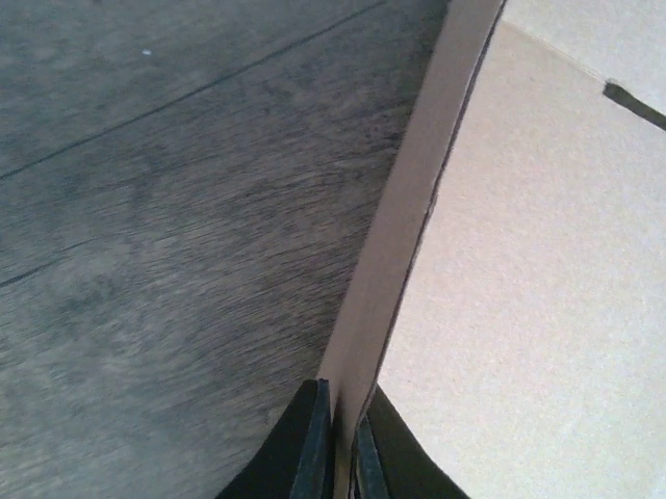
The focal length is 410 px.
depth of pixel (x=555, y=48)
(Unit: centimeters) Roughly 14.3 cm.
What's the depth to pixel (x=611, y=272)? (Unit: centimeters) Estimated at 16.1 cm.
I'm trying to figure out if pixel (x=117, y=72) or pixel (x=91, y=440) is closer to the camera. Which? Pixel (x=117, y=72).
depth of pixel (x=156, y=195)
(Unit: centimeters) 14.2 cm from the camera.
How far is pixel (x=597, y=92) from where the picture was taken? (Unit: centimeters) It's 14.6 cm away.
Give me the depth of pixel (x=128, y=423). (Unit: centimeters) Looks like 15.8 cm.
